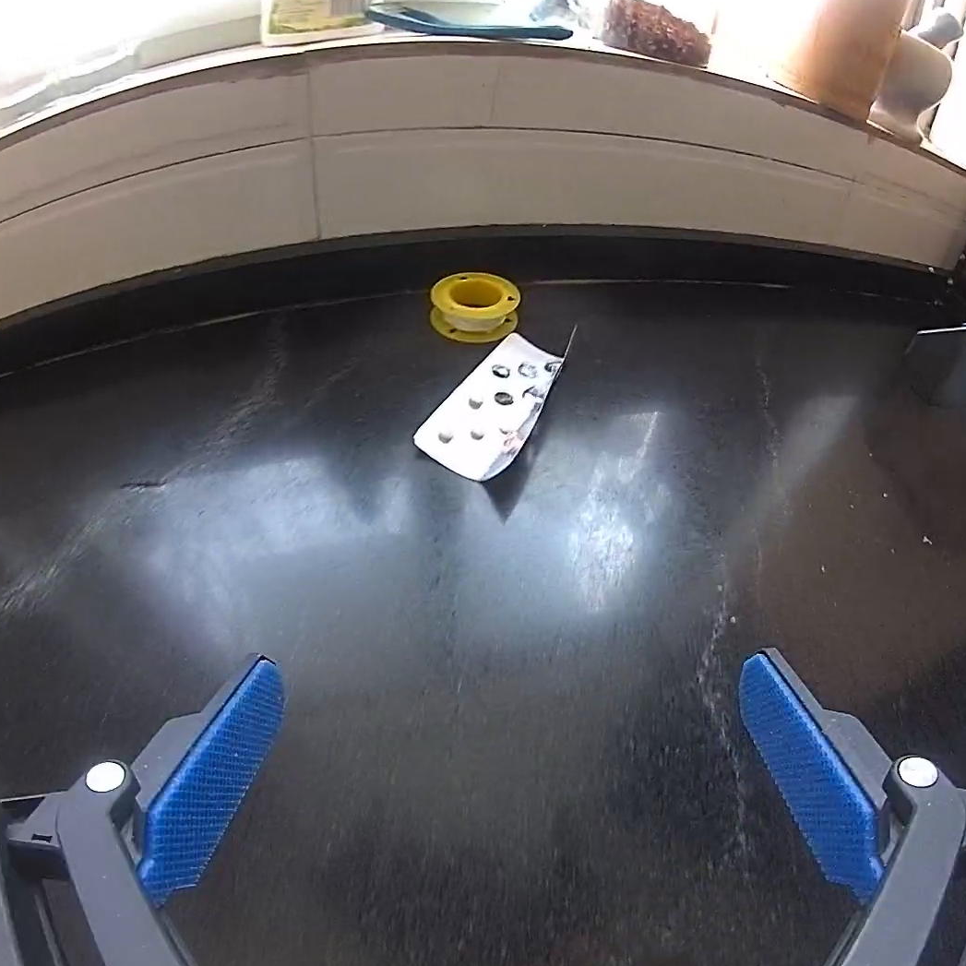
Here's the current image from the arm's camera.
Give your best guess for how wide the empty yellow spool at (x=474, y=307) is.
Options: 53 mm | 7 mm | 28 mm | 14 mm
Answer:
53 mm
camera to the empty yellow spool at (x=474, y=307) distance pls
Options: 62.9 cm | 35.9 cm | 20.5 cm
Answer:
35.9 cm
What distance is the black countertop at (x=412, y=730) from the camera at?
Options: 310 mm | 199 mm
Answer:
199 mm
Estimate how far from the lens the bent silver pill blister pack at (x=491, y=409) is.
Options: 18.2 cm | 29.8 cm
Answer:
29.8 cm
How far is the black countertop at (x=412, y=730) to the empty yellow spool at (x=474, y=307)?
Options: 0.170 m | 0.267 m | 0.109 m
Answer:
0.267 m
